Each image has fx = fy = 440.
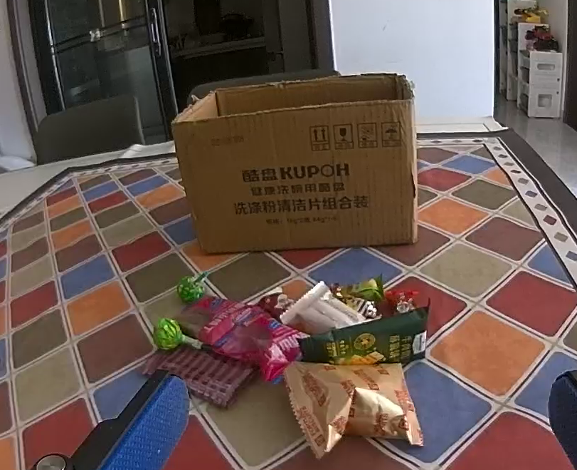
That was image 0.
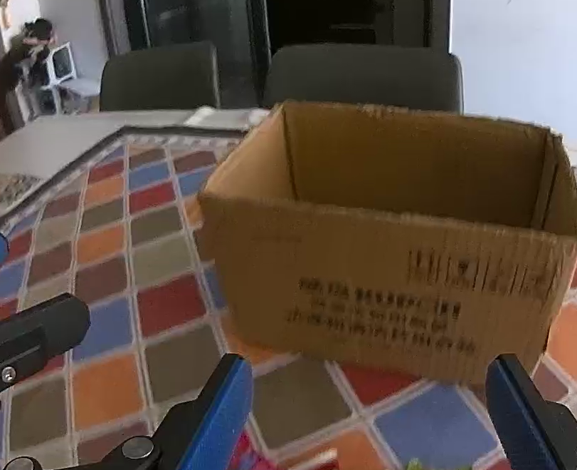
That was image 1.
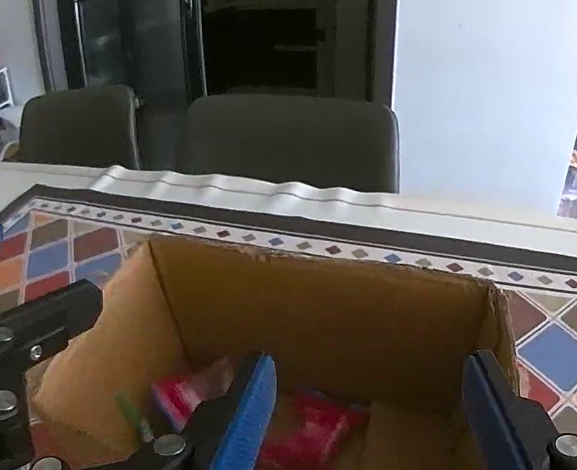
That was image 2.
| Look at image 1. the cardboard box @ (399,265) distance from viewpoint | 0.239 metres |
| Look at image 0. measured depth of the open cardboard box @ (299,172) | 0.409 metres |
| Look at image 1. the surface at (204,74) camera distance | 0.963 metres |
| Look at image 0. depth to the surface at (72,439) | 0.276 metres |
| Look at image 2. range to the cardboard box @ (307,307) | 0.280 metres |
